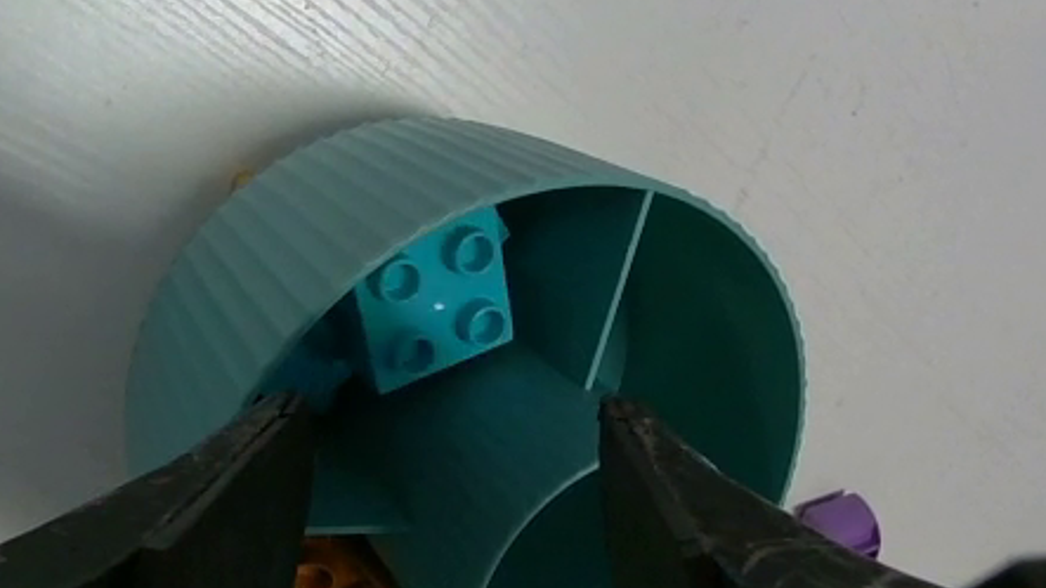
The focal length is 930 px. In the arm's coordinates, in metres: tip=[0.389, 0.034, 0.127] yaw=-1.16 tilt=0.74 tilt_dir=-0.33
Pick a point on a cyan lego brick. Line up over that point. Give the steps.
Cyan lego brick: pixel (433, 308)
Where the gripper would land: (368, 347)
Offset right in the image ≈ 0.014 m
Offset up in the image ≈ 0.006 m
Image right, in the arm's axes = (cos(yaw), sin(yaw)) = (cos(-1.16), sin(-1.16)) = (0.399, -0.917)
Image up, in the arm's axes = (-sin(yaw), cos(yaw)) = (0.917, 0.399)
Move = offset right × image right + offset up × image up = 0.014 × (0.399, -0.917) + 0.006 × (0.917, 0.399) = (0.011, -0.010) m
Goal = tip + move = (0.389, 0.034) + (0.011, -0.010) = (0.400, 0.024) m
Distance to move = √(0.011² + (-0.010)²) = 0.015 m
Lined up before the move (within 0.02 m)? 0.015 < 0.02, so yes
